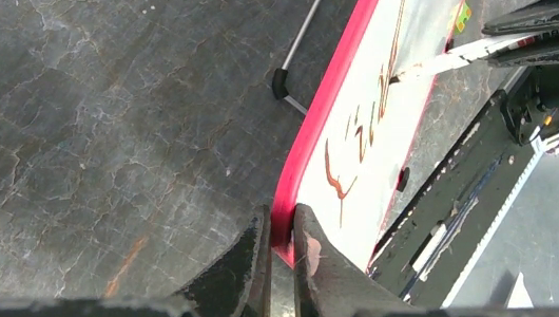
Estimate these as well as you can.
Operator: From the camera's viewpoint, is the surface at 552,78 closer in than the surface at 50,55? Write 1 for yes and 0 for no.
Robot: 0
Operator: What's the length of the vector from the surface at 138,187 to the surface at 50,55?
Robot: Approximately 10.1 cm
Operator: Is the surface at 138,187 less than 20 cm from the camera? Write 1 for yes and 0 for no.
Robot: 0
Operator: In this image, which is closer: the surface at 518,28 or the surface at 327,288?
Robot: The surface at 327,288
Operator: Tell me if the surface at 22,94 is farther away than the surface at 453,74. Write 1 for yes and 0 for no.
Robot: 0
Operator: Estimate the true distance between the surface at 552,78 and the surface at 518,28.
Robot: Approximately 47.0 cm
